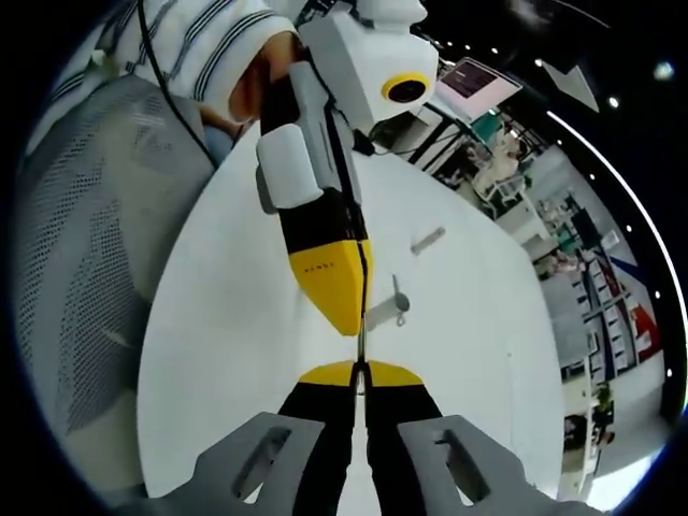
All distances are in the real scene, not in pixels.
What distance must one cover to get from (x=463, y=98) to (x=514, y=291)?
634mm

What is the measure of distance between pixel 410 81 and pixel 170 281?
0.788 ft

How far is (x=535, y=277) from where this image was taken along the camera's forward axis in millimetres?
809

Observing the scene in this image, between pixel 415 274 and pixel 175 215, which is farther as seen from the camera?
pixel 415 274

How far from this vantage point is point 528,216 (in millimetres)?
2530

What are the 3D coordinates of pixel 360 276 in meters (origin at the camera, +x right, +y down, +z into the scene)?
(0.002, 0.006, 0.096)

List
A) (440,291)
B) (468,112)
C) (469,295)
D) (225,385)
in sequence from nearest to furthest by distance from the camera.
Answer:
(225,385) < (440,291) < (469,295) < (468,112)

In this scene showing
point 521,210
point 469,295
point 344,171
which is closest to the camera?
point 344,171

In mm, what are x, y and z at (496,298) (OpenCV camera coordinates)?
(329, 85, 456)

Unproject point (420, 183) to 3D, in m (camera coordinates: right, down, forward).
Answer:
(0.162, -0.196, 0.525)

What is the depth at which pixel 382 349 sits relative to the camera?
24.3cm

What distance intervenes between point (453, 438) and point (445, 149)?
80.18 inches

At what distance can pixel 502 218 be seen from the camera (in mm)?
2943

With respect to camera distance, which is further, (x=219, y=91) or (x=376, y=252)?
(x=376, y=252)

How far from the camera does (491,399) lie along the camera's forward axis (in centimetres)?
29.2

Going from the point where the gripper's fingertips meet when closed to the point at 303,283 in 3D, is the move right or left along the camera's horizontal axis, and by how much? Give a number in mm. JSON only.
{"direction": "left", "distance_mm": 26}

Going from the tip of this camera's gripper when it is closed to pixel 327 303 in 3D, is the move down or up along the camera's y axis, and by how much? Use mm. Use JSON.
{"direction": "up", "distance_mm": 44}

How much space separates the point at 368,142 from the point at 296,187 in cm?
43.8

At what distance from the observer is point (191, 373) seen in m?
0.134

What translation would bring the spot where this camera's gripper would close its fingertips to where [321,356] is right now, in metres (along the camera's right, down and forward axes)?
(-0.036, 0.029, 0.079)

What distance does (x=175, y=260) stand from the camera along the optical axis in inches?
6.66

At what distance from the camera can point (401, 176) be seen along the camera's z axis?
0.484 m

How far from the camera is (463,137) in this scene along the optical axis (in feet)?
5.366

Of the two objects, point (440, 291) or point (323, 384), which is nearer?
point (323, 384)

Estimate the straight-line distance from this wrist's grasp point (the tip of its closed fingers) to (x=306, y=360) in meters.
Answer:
0.091

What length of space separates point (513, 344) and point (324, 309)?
52.3cm

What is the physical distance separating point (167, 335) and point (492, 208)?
13.028 feet
